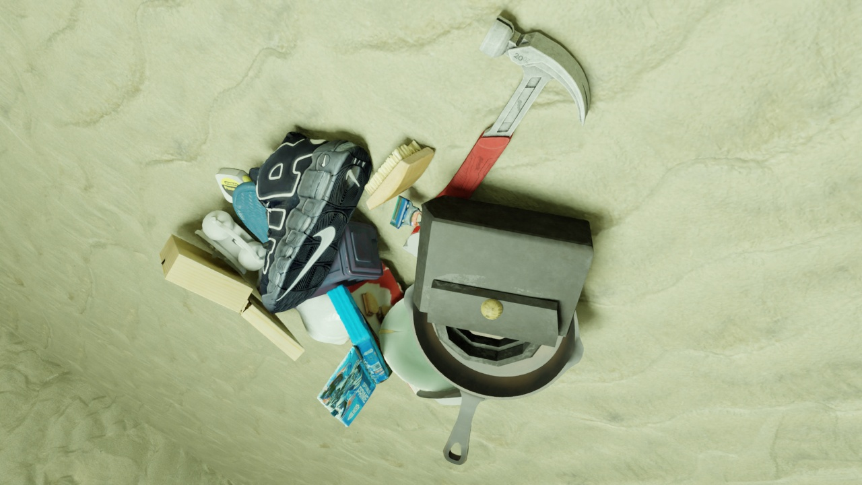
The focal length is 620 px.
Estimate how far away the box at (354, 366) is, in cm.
93.5
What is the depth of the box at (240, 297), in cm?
106.9
